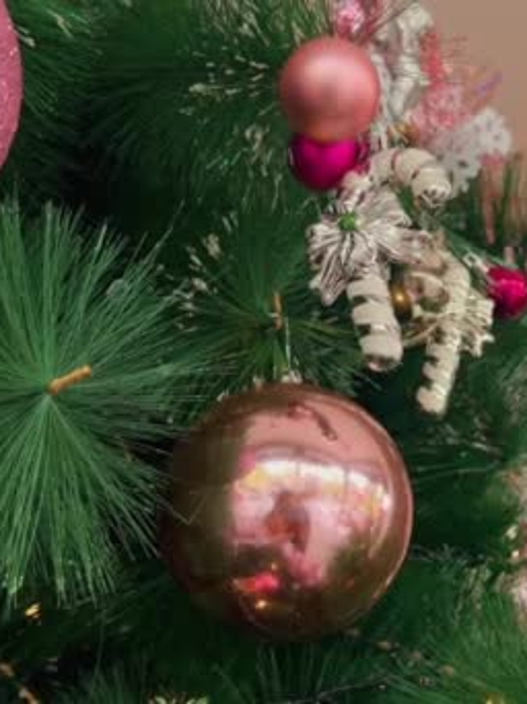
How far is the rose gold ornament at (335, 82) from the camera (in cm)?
35.9
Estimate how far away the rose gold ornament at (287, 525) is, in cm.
33.9
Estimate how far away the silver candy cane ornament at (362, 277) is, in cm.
36.7
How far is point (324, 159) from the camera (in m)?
0.389
